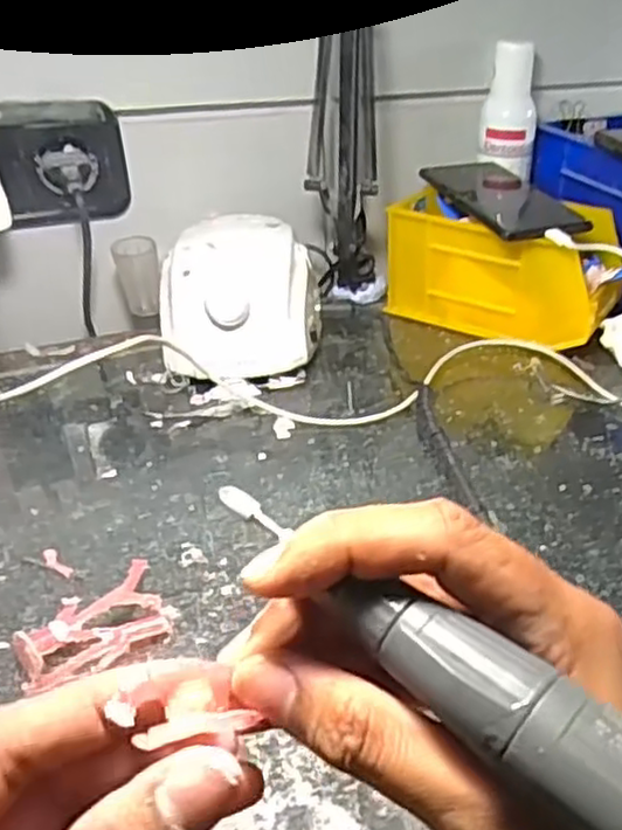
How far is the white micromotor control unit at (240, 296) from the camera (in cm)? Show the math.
Opposite edges: (239, 214), (239, 379)
True size ≈ 11.8 cm
Size in pixels = 379 − 214 = 165 px
Focal length ≈ 800 px
Depth = focal length × true size / size in pixels = 800 × 11.8 / 165 = 57.2 cm
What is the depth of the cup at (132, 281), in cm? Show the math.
Opposite edges: (131, 236), (145, 318)
True size ≈ 6.1 cm
Size in pixels = √((145 − 131)² + (318 − 236)²) = 83 px
Depth = focal length × true size / size in pixels = 800 × 6.1 / 83 = 58.8 cm
